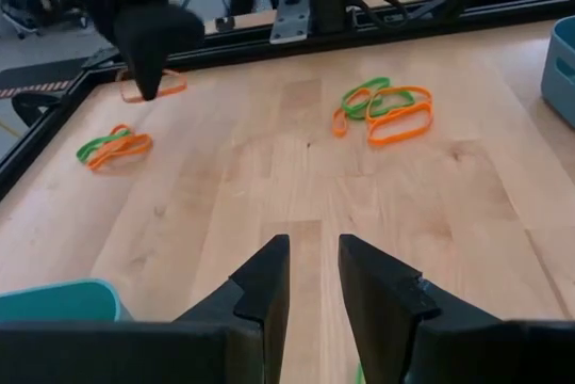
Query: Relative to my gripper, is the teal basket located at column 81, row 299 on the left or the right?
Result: left
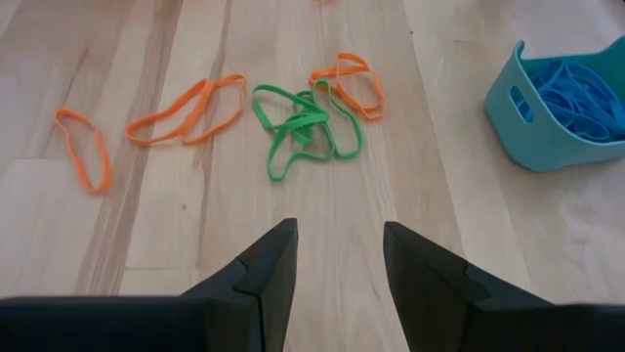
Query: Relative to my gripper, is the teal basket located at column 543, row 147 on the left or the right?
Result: right
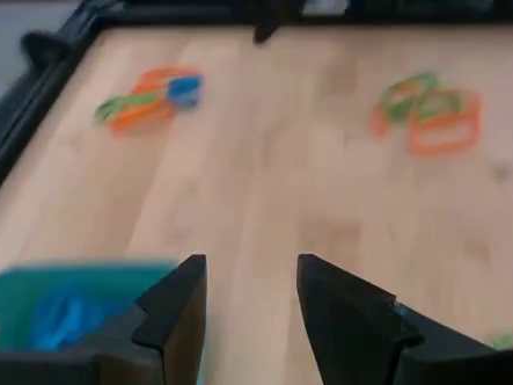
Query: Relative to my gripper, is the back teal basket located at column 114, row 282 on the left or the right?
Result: left
